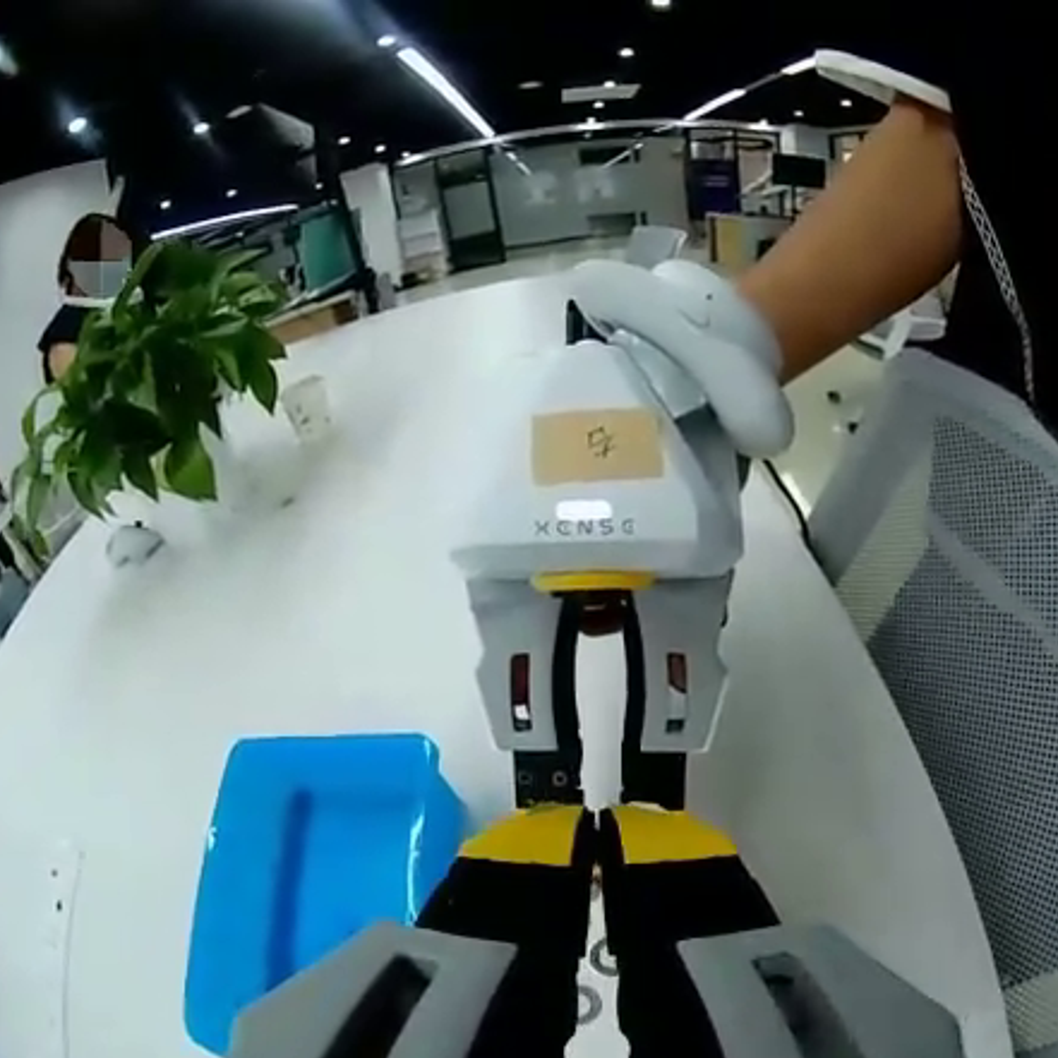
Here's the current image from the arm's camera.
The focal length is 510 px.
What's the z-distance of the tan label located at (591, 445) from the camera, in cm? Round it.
Approximately 10 centimeters.
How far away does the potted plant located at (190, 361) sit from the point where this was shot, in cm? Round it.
It's roughly 35 centimeters from the lens.
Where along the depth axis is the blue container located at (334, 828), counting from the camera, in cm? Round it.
It's 22 centimeters away.
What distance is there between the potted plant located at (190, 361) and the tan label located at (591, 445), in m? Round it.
Just about 0.51 meters.
